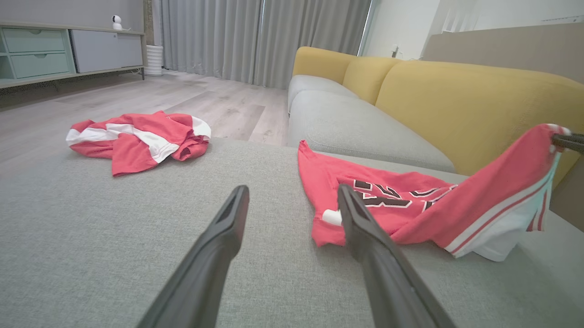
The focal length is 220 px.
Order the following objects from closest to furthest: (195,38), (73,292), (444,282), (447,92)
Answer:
(73,292) < (444,282) < (447,92) < (195,38)

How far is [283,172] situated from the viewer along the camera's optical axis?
385 mm

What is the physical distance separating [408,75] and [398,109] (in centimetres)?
19.5

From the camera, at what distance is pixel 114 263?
204 millimetres

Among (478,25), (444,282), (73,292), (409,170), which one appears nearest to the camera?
(73,292)

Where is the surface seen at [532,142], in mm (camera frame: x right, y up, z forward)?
(255, 33, 225)

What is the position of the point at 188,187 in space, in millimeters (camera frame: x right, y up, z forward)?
(-144, -19, 308)

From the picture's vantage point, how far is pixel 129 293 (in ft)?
0.613

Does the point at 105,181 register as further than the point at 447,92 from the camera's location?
No

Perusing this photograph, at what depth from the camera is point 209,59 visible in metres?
3.442

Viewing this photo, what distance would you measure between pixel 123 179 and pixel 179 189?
0.271ft

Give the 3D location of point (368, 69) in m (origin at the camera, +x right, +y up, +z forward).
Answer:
(0.653, 0.907, 1.904)

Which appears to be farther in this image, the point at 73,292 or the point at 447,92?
the point at 447,92

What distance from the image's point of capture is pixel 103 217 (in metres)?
0.243

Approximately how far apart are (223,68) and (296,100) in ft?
8.680

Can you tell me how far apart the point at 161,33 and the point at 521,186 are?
4315 millimetres

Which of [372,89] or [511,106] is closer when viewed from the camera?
[511,106]

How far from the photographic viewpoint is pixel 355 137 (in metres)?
0.749

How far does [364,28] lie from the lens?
3.221m

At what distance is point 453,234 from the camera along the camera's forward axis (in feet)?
0.859

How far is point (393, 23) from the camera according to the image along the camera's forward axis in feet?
7.408

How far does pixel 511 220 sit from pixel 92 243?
448 millimetres

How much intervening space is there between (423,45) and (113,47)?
2.688 meters
